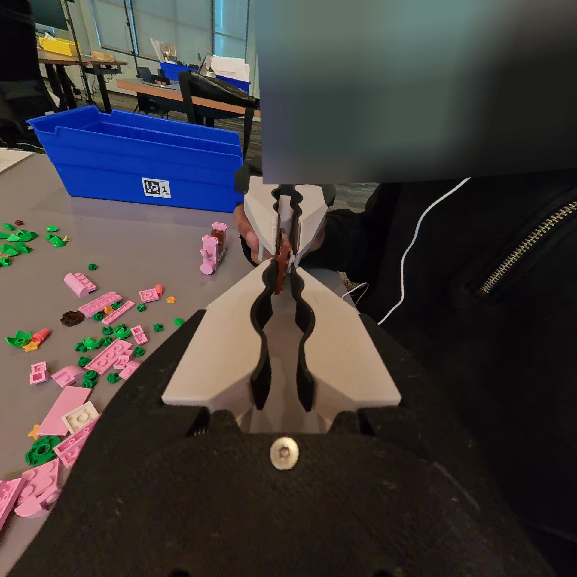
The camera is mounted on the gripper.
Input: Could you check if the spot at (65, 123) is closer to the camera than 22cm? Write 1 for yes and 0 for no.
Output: 0
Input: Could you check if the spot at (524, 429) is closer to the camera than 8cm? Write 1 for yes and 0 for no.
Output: 0
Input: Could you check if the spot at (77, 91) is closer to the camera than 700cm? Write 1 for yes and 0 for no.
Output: 1
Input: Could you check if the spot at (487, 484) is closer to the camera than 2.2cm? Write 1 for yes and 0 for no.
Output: 0
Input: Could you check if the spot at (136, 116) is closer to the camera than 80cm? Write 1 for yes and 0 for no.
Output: 1
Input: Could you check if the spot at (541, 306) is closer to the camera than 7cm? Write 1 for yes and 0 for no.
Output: 0
